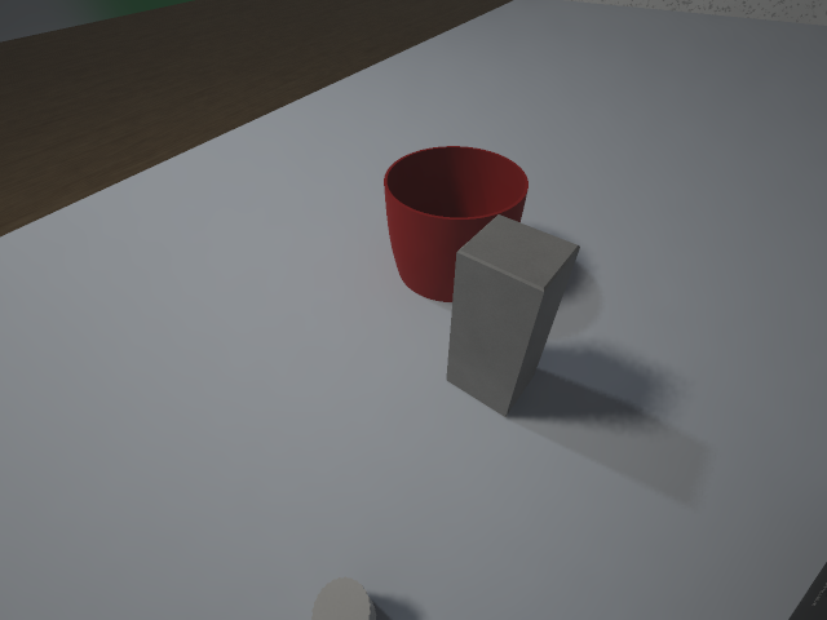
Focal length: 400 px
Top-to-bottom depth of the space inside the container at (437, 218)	56 mm
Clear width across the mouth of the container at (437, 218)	75 mm
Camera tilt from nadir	43°
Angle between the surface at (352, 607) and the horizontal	0°
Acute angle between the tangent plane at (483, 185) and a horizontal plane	88°
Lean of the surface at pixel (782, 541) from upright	90°
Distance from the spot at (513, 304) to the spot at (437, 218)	72 mm
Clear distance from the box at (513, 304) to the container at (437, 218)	28 mm
